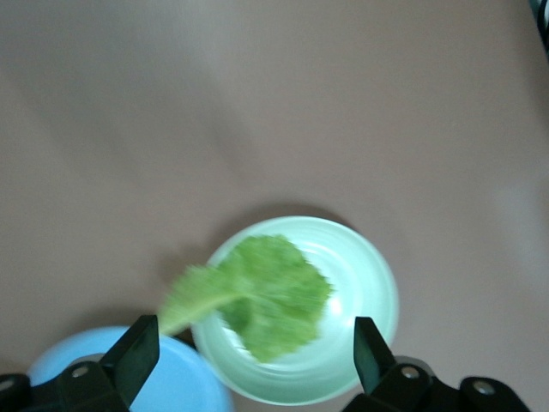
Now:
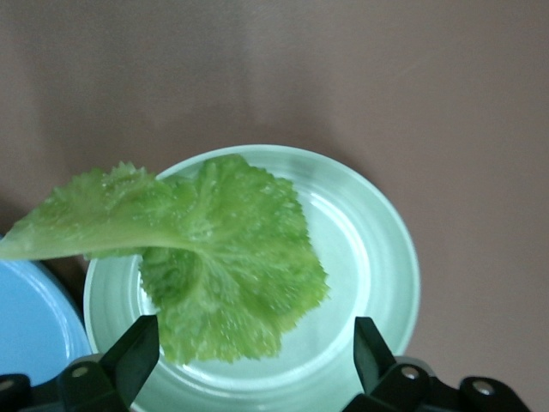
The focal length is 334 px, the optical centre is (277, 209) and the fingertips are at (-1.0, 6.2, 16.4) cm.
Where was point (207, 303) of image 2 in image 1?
[264, 321]
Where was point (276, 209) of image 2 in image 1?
[280, 252]
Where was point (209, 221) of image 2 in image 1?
[246, 276]
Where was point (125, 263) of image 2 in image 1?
[214, 319]
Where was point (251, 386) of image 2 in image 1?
[314, 363]
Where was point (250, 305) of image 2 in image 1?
[289, 313]
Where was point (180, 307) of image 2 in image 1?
[251, 330]
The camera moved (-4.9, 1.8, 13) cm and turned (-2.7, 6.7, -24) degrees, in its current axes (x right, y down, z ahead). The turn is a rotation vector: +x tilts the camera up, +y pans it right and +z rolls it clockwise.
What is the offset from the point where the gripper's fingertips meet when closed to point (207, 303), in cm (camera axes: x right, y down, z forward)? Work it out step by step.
Same point in image 1: (264, 321)
Lens distortion: small
Without the rotation = (264, 321) rotated by (2.7, -6.7, 24) degrees = (184, 283)
Shift in x = 184 - 207 = -23 px
Pixels from centre = 184 - 277 = -93 px
Depth = (focal length · move right - pixels from centre · move ahead) / shift = (334 · (-4.9) - (-93) · 13) / (-23) = (-1636.6 - (-1209)) / (-23) = -427.6 / (-23) = 18.6 cm
Right of the camera = (x - centre x) · depth / focal length = (207 - 277) · 18.6 / 334 = -3.9 cm
Down from the camera = (y - centre y) · depth / focal length = (303 - 209) · 18.6 / 334 = 5.2 cm
From the fingertips = (right, down, depth) - fingertips = (-3.9, 5.2, 18.6) - (-1.0, 6.2, 16.4) = (-2.9, -1.0, 2.2) cm
If I closed now, would that point be between the fingertips? no
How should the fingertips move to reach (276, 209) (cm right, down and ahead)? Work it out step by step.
Same point in image 1: (280, 252)
Lens distortion: small
Without the rotation = (280, 252) rotated by (2.7, -6.7, 24) degrees = (227, 226)
Shift in x = 227 - 276 = -49 px
Pixels from centre = 227 - 277 = -50 px
Depth = (focal length · move right - pixels from centre · move ahead) / shift = (334 · (-4.9) - (-50) · 13) / (-49) = (-1636.6 - (-650)) / (-49) = -986.6 / (-49) = 20.1 cm
Right of the camera = (x - centre x) · depth / focal length = (276 - 277) · 20.1 / 334 = -0.1 cm
Down from the camera = (y - centre y) · depth / focal length = (209 - 209) · 20.1 / 334 = 0.0 cm
From the fingertips = (right, down, depth) - fingertips = (-0.1, 0.0, 20.1) - (-1.0, 6.2, 16.4) = (0.9, -6.2, 3.7) cm
If I closed now, would that point be between the fingertips? no
